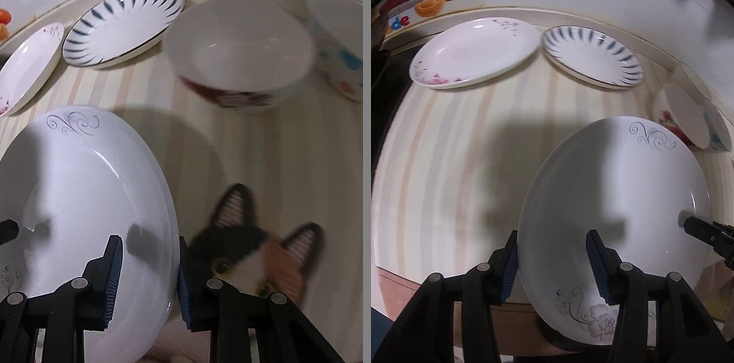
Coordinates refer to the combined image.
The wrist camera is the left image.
The cat-face mat located at column 259, row 257 appears at a camera distance of 13.8 centimetres.
How much farther the spot at column 76, row 69 is than the spot at column 206, row 117 from the camera: 5.8 centimetres.
The camera is separated from the red-flowered bowl located at column 237, row 53 by 17.7 centimetres.
